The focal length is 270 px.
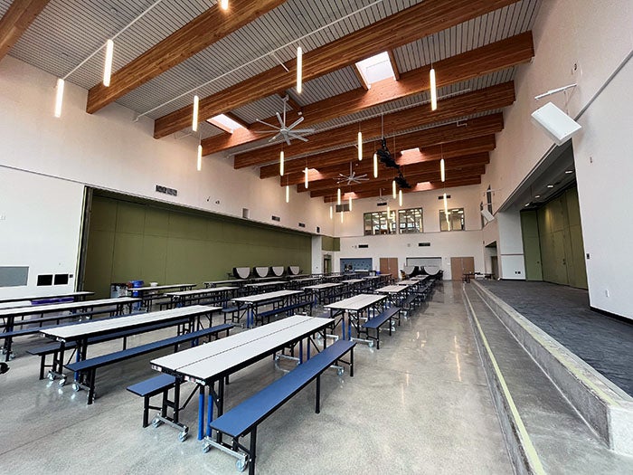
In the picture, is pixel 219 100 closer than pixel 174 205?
Yes

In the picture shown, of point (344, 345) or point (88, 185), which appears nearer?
point (344, 345)

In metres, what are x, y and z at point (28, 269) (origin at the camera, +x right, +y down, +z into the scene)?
(-6.05, 0.67, 5.65)

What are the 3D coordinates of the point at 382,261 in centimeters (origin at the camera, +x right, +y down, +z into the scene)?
(462, 164, 1869)

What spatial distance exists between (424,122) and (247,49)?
497cm

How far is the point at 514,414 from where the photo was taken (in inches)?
69.7

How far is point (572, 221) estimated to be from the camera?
7625mm

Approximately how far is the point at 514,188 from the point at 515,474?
25.4 feet

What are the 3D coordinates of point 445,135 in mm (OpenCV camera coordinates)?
(4279, -3393, 8922)

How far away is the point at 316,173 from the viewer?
13602 mm

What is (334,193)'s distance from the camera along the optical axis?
1759 centimetres

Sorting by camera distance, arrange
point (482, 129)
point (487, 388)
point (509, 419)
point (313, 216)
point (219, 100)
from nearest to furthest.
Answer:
point (509, 419) → point (487, 388) → point (219, 100) → point (482, 129) → point (313, 216)

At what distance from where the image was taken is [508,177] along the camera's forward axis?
8.14 m

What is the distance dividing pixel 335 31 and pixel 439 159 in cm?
821

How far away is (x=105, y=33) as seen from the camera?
16.3ft

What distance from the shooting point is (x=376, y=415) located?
2215 millimetres

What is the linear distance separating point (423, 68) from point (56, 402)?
7986mm

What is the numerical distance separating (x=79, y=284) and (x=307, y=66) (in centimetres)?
722

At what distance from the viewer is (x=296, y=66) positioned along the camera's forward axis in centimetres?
562

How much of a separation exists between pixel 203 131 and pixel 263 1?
6.06 m

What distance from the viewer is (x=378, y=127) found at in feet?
26.5

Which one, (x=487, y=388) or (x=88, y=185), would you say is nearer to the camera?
(x=487, y=388)

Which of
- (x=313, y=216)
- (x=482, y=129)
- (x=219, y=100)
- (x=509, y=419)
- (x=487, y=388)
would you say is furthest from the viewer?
(x=313, y=216)
